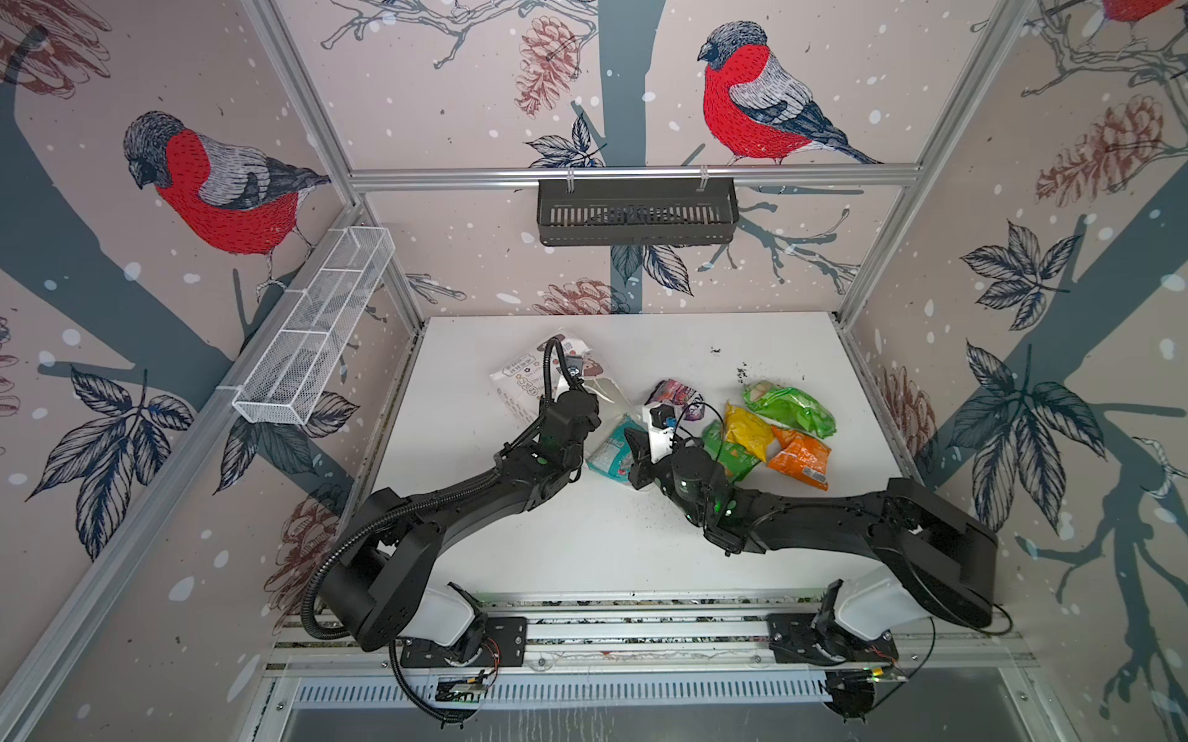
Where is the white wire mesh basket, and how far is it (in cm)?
(319, 315), 81.1 cm
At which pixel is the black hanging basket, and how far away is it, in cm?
(594, 216), 107.0 cm
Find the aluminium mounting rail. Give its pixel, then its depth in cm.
(612, 626), 77.4 cm
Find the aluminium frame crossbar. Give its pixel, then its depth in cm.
(357, 174), 93.7 cm
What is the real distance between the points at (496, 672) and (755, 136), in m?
1.08
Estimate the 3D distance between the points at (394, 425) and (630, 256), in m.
0.69
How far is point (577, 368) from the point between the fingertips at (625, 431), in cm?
16.3
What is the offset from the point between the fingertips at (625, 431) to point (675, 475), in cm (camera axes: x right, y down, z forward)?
6.3, 3.0, -19.1
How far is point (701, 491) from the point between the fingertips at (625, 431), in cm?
22.0
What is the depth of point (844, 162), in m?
0.95
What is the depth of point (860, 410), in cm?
104.9
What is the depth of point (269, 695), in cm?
70.9
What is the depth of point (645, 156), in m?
0.95
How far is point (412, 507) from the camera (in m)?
0.47
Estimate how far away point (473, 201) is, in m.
1.02
